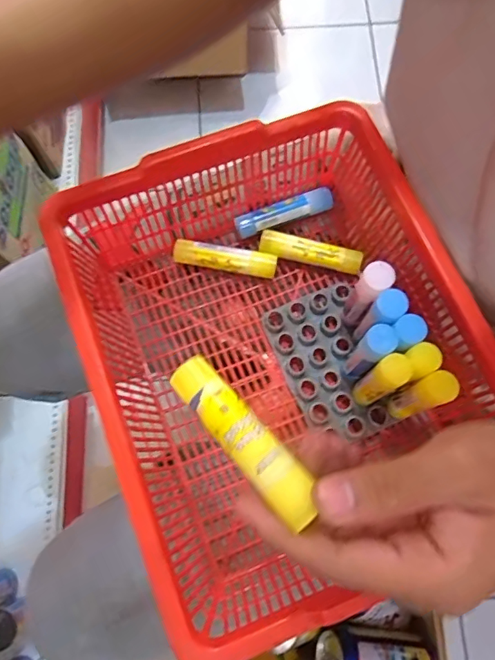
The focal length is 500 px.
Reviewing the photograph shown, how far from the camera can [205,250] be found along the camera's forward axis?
0.39 m

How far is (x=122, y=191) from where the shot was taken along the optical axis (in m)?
0.33

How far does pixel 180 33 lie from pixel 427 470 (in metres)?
0.28

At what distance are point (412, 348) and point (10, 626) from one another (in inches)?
26.33

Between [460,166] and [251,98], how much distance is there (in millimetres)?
908

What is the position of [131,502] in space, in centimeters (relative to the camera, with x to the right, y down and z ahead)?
(-6.6, 9.8, 28.1)

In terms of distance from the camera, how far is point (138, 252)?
39.6 centimetres

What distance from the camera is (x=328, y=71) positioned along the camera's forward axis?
1174 millimetres

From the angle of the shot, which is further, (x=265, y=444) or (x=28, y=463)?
(x=28, y=463)

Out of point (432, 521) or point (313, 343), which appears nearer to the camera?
point (432, 521)

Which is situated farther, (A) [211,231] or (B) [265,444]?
(A) [211,231]

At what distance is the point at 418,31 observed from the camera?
307 mm

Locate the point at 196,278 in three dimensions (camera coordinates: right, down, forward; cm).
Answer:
(-4.1, -4.2, 39.8)

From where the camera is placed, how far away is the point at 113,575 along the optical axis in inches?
13.32

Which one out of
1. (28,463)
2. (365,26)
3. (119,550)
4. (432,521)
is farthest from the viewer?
(365,26)

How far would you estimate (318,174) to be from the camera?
0.40 meters

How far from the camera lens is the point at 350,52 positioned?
1.17 m

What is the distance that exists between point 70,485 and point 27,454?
98mm

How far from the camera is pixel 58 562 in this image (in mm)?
352

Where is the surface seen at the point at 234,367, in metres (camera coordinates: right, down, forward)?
(-0.009, 0.028, 0.374)

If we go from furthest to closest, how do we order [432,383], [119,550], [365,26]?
[365,26] → [119,550] → [432,383]

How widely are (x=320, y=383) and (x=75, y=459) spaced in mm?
523

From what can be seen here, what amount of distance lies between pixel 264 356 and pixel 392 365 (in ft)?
0.36
